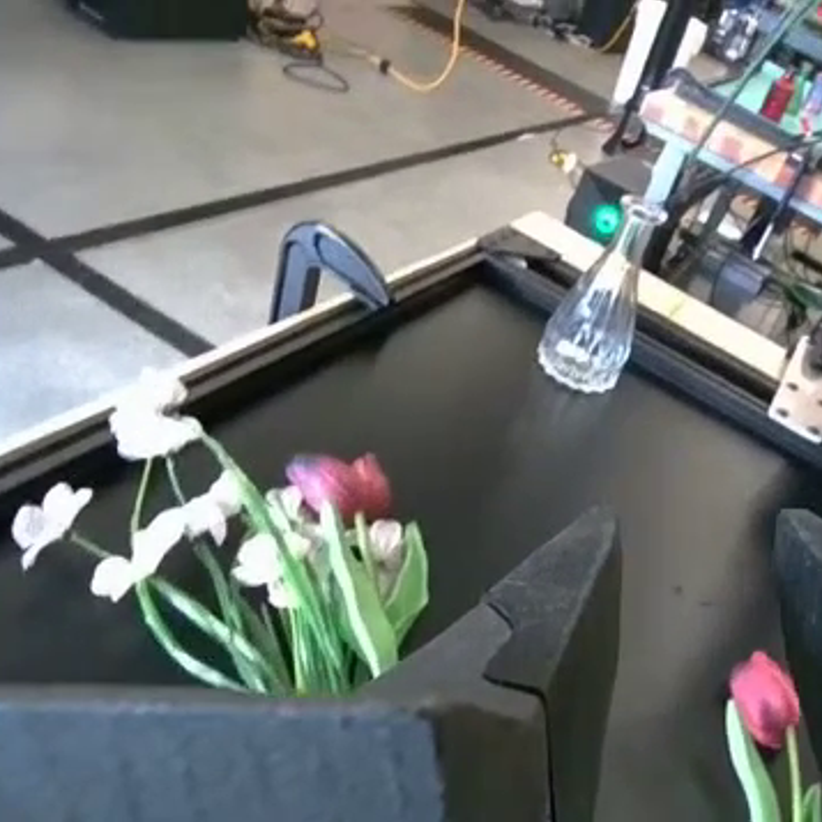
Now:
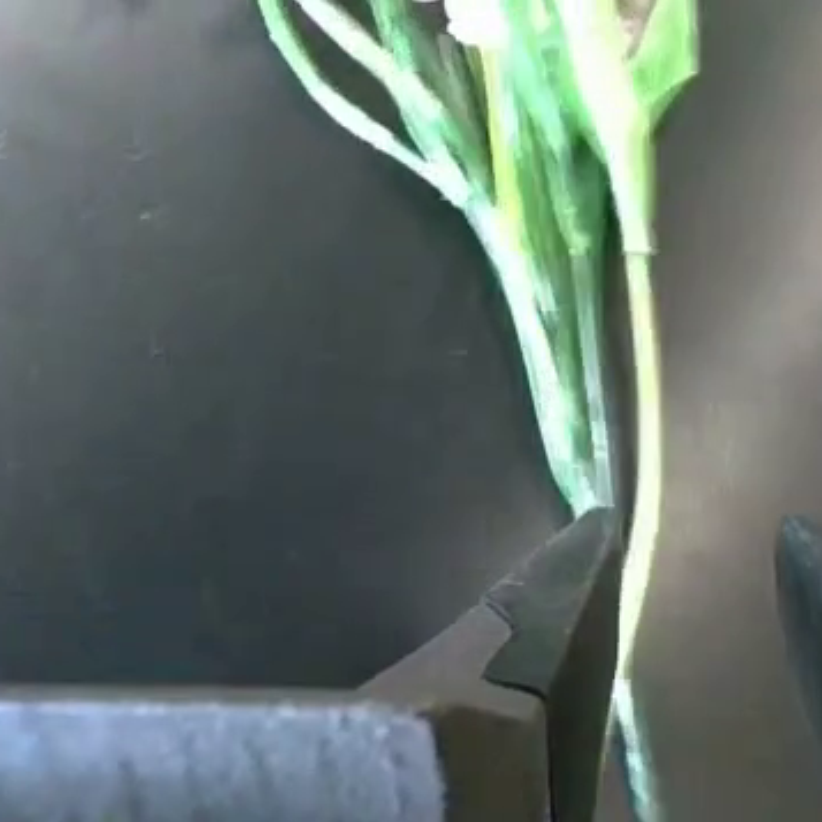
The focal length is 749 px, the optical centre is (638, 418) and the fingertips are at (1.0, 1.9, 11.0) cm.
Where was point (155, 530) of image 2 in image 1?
out of view
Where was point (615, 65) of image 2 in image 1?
[375, 606]
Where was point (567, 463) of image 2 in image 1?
out of view
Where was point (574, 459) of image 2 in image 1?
out of view
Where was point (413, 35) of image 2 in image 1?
[243, 608]
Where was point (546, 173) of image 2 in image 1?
[329, 683]
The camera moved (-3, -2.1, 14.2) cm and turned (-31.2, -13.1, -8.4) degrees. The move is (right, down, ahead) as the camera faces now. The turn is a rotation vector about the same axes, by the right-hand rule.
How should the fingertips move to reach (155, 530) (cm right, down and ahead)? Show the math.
In image 1: out of view, so can't triangulate
Depth ≈ 16.0 cm
Right of the camera = (x - centre x) × depth / focal length = (155 - 638) × 16.0 / 749 = -10.3 cm
Down from the camera = (y - centre y) × depth / focal length = (530 - 418) × 16.0 / 749 = 2.4 cm
From the fingertips = (right, down, depth) - fingertips = (-10.3, 2.4, 16.0) - (1.0, 1.9, 11.0) = (-11.3, 0.5, 5.0) cm
Between the fingers? no
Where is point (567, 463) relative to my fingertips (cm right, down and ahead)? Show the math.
In image 1: out of view, so can't triangulate
Depth ≈ 18.1 cm
Right of the camera = (x - centre x) × depth / focal length = (567 - 638) × 18.1 / 749 = -1.7 cm
Down from the camera = (y - centre y) × depth / focal length = (463 - 418) × 18.1 / 749 = 1.1 cm
From the fingertips = (right, down, depth) - fingertips = (-1.7, 1.1, 18.1) - (1.0, 1.9, 11.0) = (-2.7, -0.8, 7.1) cm
Between the fingers? no
